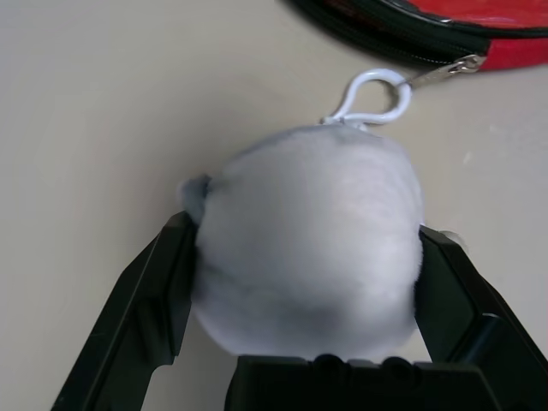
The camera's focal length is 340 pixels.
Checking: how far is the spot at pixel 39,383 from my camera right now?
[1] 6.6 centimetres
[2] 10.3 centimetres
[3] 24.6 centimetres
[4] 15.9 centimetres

4

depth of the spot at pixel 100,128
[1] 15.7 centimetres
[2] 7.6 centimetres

1

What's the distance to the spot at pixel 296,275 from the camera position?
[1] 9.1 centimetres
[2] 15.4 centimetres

1

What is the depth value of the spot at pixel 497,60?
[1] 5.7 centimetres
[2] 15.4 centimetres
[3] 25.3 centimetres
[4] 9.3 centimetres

2

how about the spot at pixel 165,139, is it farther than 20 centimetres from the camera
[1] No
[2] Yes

1

